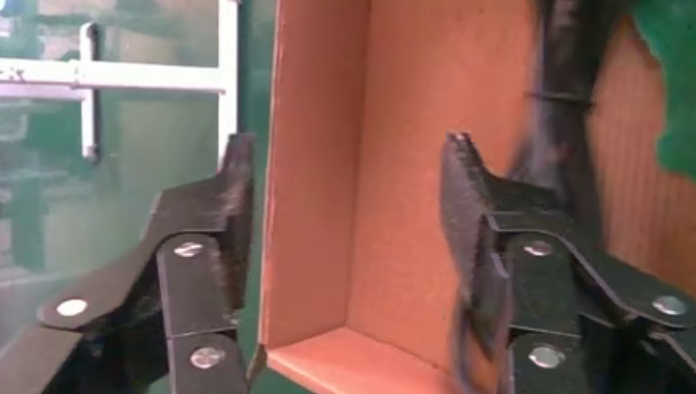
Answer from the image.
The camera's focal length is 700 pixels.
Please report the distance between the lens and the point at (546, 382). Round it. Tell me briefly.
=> I'd say 9 cm.
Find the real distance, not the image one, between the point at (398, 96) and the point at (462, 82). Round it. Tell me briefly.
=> About 4 cm apart.
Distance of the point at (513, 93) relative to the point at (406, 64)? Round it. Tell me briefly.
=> 6 cm
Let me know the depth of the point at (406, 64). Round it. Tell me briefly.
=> About 34 cm.
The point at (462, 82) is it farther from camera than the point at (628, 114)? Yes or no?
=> yes
